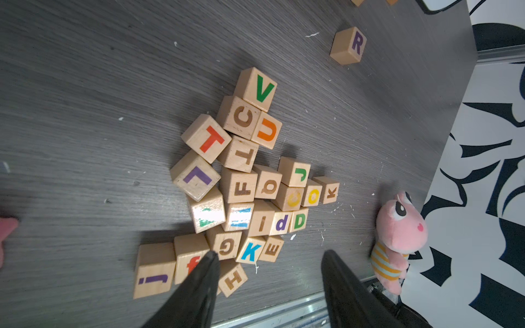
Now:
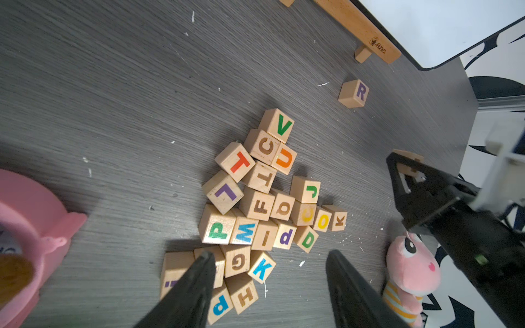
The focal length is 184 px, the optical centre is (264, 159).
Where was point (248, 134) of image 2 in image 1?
[221, 103]
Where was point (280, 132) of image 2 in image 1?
[260, 98]
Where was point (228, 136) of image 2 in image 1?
[195, 107]
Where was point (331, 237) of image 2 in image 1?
[322, 208]
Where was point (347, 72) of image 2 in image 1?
[341, 18]
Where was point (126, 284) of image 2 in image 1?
[93, 286]
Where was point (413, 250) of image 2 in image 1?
[403, 213]
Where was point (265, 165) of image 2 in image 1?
[244, 140]
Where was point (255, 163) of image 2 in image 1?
[231, 139]
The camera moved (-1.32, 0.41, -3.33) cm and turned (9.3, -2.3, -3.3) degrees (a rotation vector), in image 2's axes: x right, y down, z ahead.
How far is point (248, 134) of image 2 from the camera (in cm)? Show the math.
Same point in image 1: (221, 103)
Lens distortion: small
Without the rotation = (221, 103) rotated by (-9.3, 2.3, 3.3) degrees = (232, 133)
Parallax in x = 232 − 248 = -16 px
Pixels from centre = 232 − 264 = -32 px
Depth = (focal length × move right − pixels from centre × move ahead) ÷ parallax = (184 × (-1.32) − (-32) × (-3.33)) ÷ (-16) = (-242.88 − 106.56) ÷ (-16) = -349.44 ÷ (-16) = 21.8 cm
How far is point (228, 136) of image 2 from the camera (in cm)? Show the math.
Same point in image 1: (195, 107)
Lens distortion: small
Without the rotation = (195, 107) rotated by (-9.3, 2.3, 3.3) degrees = (208, 135)
Parallax in x = 208 − 228 = -20 px
Pixels from centre = 208 − 264 = -56 px
Depth = (focal length × move right − pixels from centre × move ahead) ÷ parallax = (184 × (-1.32) − (-56) × (-3.33)) ÷ (-20) = (-242.88 − 186.48) ÷ (-20) = -429.36 ÷ (-20) = 21.5 cm
